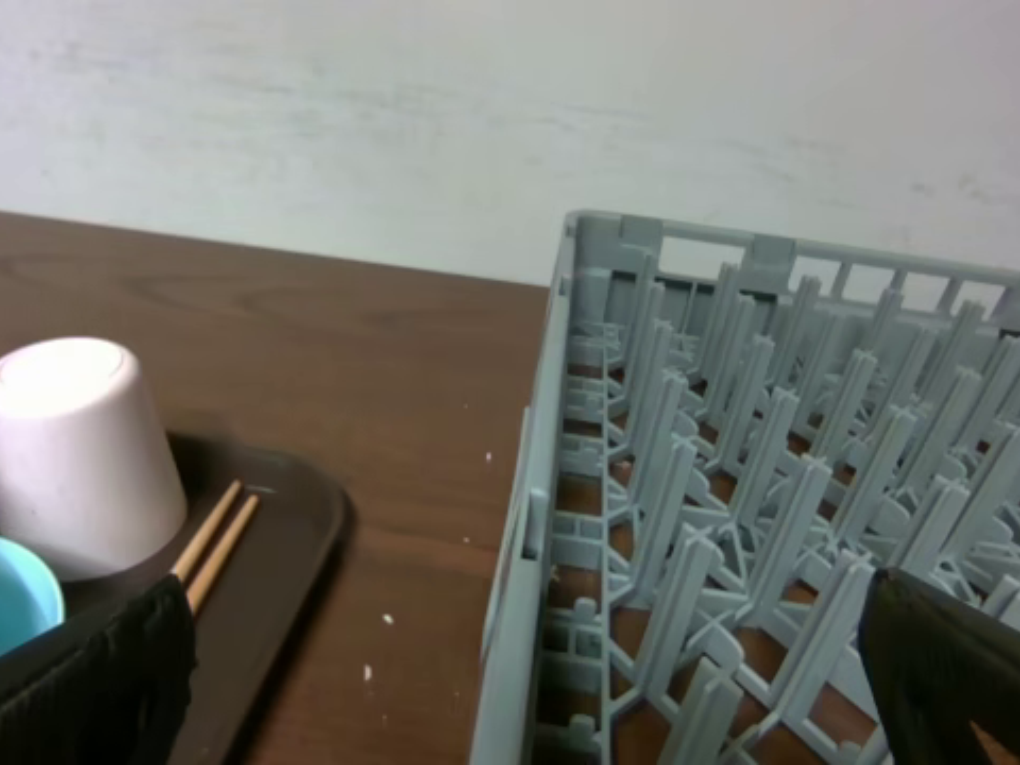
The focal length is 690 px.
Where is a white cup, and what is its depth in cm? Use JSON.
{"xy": [88, 500], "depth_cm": 27.5}
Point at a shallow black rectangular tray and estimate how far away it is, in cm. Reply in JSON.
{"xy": [277, 562], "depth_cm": 31.1}
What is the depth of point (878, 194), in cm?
54.7
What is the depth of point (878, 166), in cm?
53.8
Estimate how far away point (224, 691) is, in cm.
25.5
